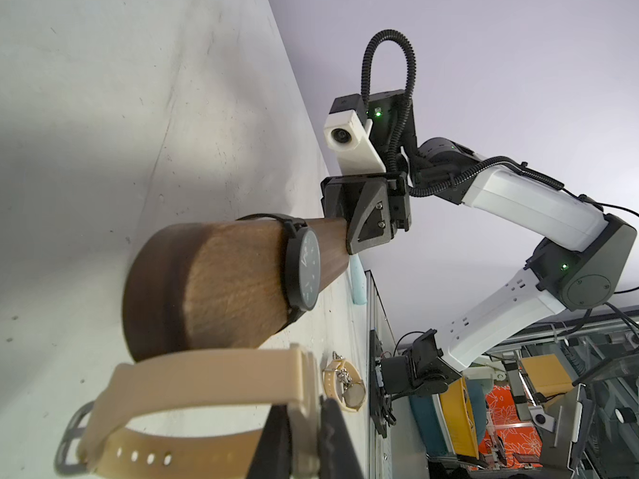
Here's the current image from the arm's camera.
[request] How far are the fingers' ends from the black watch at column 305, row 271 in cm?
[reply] 8.2
